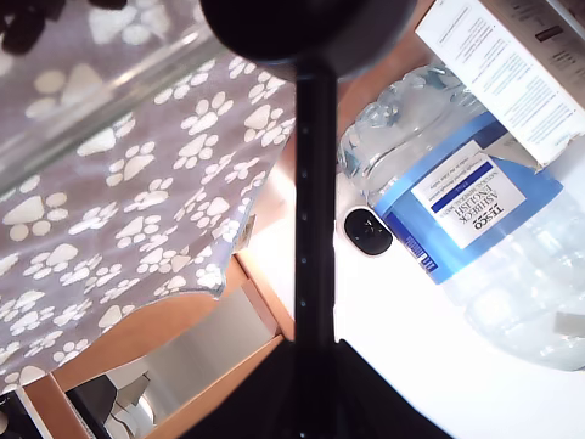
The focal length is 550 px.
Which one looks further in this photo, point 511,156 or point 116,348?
point 116,348

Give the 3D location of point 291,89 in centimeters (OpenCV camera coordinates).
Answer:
(-0.1, -8.5, 36.3)

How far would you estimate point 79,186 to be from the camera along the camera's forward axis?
28.3cm

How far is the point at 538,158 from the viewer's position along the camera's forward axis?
406 mm

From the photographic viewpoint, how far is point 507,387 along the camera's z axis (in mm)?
646

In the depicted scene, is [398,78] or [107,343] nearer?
[398,78]

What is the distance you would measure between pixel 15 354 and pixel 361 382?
391mm

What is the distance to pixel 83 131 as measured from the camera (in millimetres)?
247

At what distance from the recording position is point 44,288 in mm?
356

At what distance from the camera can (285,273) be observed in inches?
28.65

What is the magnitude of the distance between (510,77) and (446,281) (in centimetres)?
20.0

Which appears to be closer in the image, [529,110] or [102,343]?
[529,110]

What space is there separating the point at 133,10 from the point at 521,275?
43.7 centimetres

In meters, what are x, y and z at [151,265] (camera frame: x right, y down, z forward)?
(-0.118, 0.039, 0.462)

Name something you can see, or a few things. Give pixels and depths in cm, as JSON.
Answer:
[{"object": "spoon", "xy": [309, 3], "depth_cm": 11.5}]

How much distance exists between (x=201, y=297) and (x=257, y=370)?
58.3 cm

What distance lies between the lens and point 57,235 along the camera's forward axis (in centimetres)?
30.8

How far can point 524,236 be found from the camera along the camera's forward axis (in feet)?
1.639
